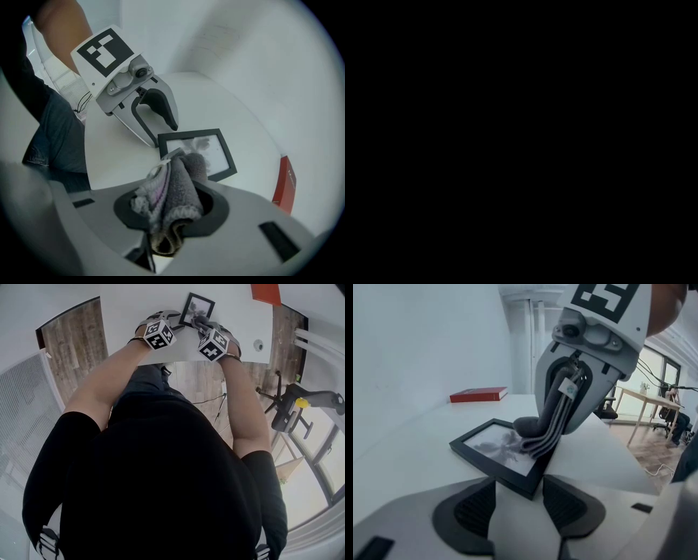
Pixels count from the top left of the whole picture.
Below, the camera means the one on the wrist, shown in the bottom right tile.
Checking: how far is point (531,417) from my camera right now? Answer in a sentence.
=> In camera coordinates, point (531,417) has a depth of 14.2 centimetres.
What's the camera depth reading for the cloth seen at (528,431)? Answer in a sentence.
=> The range from the camera to the cloth seen at (528,431) is 13.6 centimetres.
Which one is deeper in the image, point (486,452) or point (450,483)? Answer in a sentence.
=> Comparing how far point (450,483) and point (486,452) are from the camera, the farther is point (486,452).
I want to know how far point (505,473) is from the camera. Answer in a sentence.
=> In camera coordinates, point (505,473) has a depth of 11.1 centimetres.
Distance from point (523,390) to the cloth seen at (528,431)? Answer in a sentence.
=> Measured point to point, the cloth seen at (528,431) and point (523,390) are 183.0 centimetres apart.
